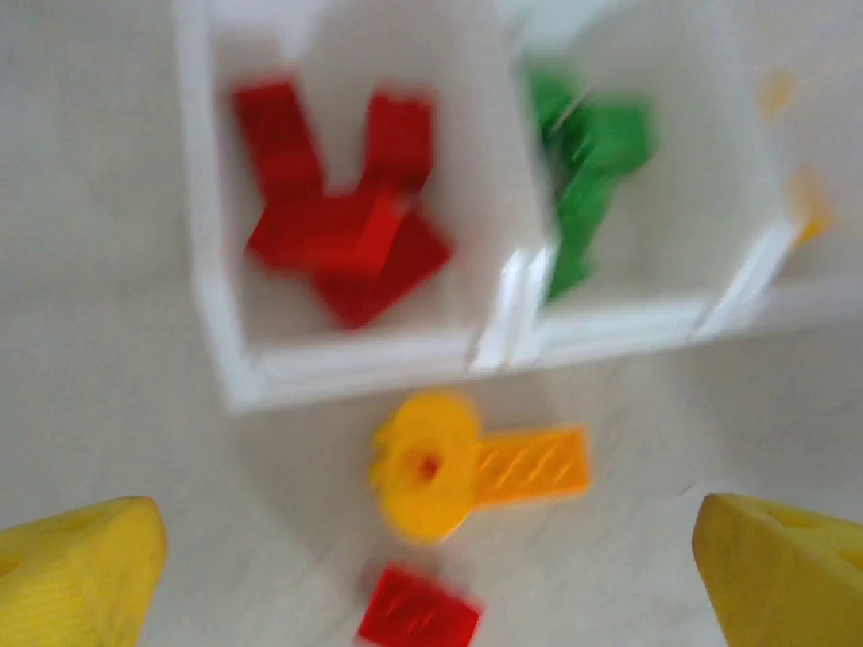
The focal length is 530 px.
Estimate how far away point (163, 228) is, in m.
0.25
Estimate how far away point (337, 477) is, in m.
0.25
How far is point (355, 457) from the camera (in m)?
0.25
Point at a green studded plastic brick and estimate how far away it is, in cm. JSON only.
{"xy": [610, 138], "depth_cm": 27.4}
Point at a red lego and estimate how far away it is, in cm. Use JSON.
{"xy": [399, 138], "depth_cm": 25.2}
